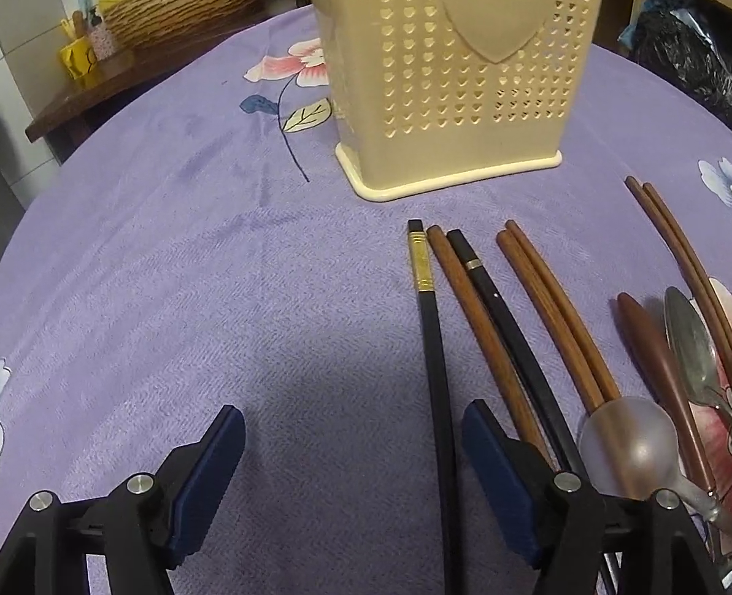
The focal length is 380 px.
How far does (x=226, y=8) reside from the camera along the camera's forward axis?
53.1cm

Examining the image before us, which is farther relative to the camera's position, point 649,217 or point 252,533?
point 649,217

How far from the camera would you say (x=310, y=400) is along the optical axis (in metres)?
0.127

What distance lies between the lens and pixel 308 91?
0.269 metres

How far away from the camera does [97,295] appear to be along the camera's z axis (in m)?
0.162

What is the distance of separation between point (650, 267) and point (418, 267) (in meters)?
0.124

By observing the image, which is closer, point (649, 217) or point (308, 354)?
point (308, 354)

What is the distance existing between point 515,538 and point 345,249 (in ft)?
0.433

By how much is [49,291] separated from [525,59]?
28.7cm

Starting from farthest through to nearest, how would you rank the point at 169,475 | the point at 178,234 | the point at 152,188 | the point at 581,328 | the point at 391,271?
1. the point at 152,188
2. the point at 178,234
3. the point at 391,271
4. the point at 581,328
5. the point at 169,475

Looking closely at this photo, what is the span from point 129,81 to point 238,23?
232 millimetres

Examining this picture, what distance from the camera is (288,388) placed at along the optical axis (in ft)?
0.428

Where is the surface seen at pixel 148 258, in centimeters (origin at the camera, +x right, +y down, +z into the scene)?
(-11.3, -2.1, 17.3)

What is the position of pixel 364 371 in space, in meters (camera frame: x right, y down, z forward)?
(-0.001, 0.026, 0.133)

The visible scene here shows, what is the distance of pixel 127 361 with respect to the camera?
0.139m

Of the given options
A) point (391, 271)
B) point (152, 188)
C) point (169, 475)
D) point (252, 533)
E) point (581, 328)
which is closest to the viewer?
point (169, 475)

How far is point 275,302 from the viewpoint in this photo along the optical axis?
0.152m

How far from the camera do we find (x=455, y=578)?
8.9 centimetres

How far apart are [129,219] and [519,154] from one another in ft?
0.763

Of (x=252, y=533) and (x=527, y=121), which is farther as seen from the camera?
(x=527, y=121)

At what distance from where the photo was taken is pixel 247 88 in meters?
0.288

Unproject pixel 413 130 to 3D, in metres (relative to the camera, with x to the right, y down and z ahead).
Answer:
(0.022, -0.076, 0.159)

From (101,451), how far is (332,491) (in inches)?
3.80
